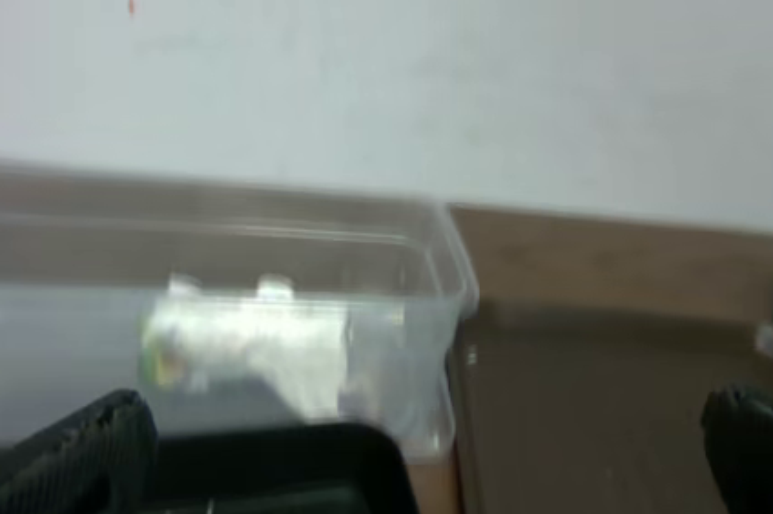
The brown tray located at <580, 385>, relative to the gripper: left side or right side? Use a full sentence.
The brown tray located at <580, 385> lies to the gripper's right.

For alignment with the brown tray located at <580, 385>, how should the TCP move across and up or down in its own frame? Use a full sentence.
To center the brown tray located at <580, 385> on the tool axis, the gripper moves 0.107 m to the right and 0.214 m down.

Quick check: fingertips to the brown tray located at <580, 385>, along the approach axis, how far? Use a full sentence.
Only counting the approach direction, the brown tray located at <580, 385> is forward of the fingertip plane by 0.241 m.

